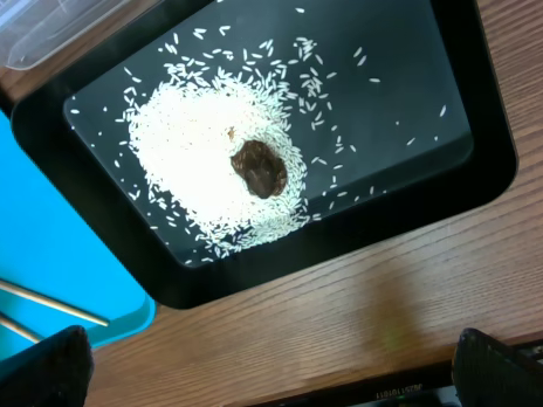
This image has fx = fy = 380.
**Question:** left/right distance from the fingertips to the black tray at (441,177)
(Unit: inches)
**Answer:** Right: 4.6 in.

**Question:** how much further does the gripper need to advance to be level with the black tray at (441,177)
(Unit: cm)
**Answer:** ~17.6 cm.

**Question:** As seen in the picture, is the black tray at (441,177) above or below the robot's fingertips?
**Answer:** Above.

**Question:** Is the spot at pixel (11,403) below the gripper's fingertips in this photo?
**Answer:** Yes.

